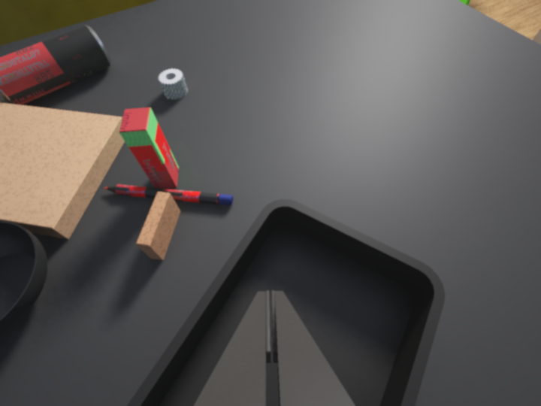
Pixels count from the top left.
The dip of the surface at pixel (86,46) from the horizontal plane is 52°.
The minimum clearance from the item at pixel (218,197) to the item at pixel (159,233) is 1.0 cm.
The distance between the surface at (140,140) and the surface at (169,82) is 15.1 cm.
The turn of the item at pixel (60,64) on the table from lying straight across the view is 40°.
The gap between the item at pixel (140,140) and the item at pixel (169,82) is 11.2 cm.
